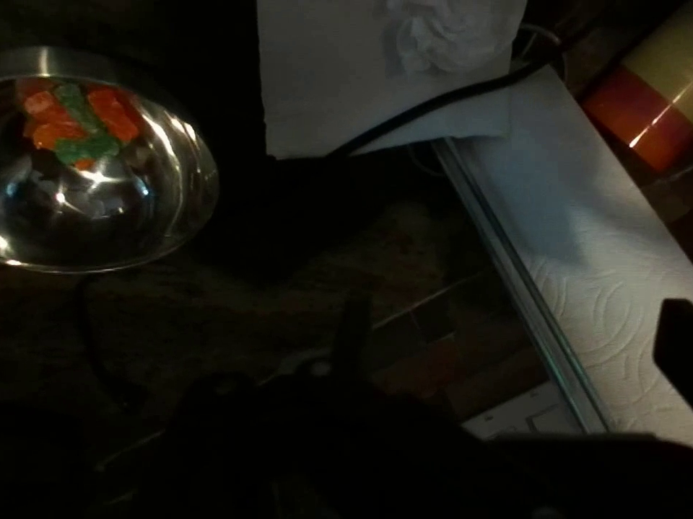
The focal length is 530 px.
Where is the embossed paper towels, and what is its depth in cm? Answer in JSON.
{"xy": [596, 267], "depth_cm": 25.0}
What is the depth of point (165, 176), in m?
0.265
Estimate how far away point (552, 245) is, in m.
0.260
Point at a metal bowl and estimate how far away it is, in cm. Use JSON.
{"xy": [91, 188], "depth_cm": 26.2}
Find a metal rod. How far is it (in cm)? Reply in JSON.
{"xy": [524, 281], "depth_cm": 25.7}
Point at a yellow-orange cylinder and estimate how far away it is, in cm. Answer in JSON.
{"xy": [689, 87], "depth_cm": 33.4}
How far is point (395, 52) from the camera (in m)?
0.289
